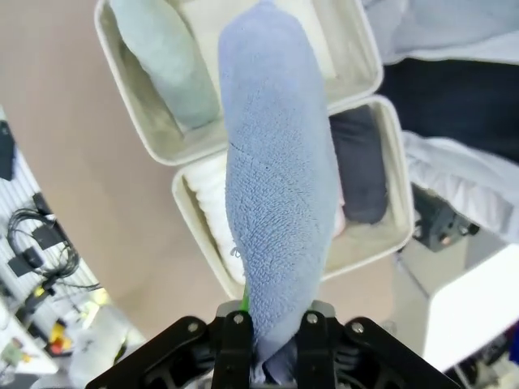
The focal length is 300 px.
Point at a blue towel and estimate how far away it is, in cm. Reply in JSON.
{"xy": [281, 190], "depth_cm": 12.6}
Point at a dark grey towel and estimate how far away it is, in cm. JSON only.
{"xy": [355, 134], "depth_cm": 38.4}
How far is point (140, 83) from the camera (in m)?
0.34
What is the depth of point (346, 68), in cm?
37.7
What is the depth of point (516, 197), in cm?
30.8
